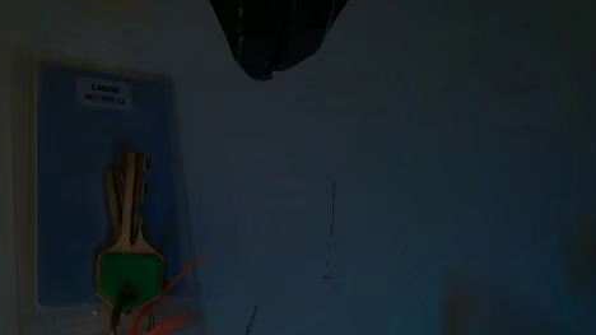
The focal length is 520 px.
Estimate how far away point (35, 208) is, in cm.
17.1
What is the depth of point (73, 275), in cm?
17.0
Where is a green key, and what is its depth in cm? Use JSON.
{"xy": [129, 273], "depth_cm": 17.1}
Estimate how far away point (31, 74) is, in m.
0.182
